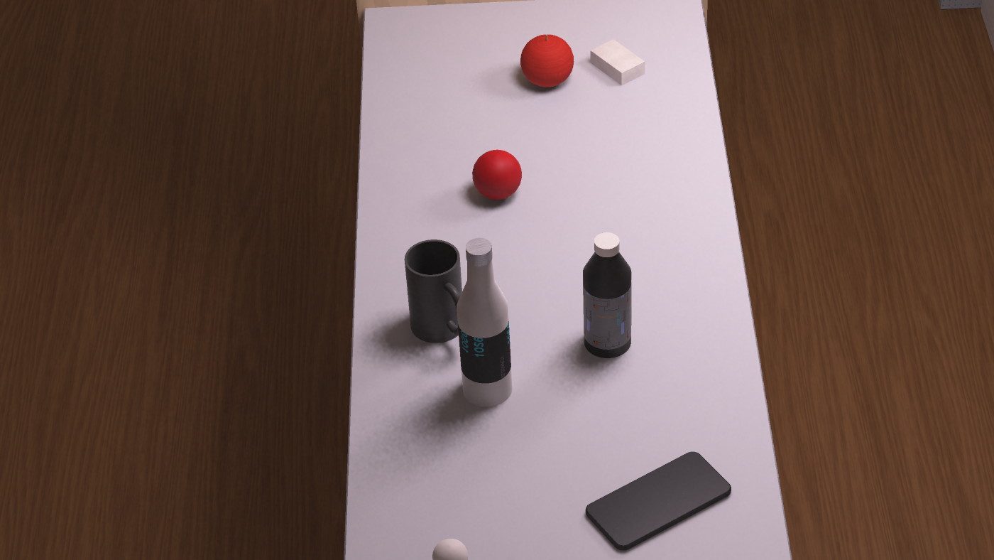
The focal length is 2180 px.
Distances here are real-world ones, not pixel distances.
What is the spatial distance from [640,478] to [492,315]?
0.254 m

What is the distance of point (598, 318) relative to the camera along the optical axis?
2626mm

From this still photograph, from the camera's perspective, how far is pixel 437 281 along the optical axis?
8.629 feet

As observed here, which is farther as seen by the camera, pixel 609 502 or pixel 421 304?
pixel 421 304

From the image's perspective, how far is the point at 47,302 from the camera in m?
3.884

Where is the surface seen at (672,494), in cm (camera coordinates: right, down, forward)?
(20.0, 24.5, 248.8)

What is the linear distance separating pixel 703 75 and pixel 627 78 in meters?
0.109

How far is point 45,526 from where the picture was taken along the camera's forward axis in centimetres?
349.2

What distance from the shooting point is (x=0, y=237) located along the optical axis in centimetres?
402.2

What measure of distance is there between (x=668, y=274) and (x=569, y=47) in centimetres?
44.0

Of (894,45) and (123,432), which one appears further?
(894,45)

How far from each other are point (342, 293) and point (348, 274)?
2.01 inches

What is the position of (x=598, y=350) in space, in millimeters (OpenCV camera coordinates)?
(125, 86, 2662)

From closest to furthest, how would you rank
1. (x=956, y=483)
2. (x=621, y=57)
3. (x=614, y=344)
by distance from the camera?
(x=614, y=344) → (x=621, y=57) → (x=956, y=483)

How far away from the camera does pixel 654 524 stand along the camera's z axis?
2.456 m

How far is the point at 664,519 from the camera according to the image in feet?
8.075

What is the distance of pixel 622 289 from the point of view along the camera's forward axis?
2.598 m
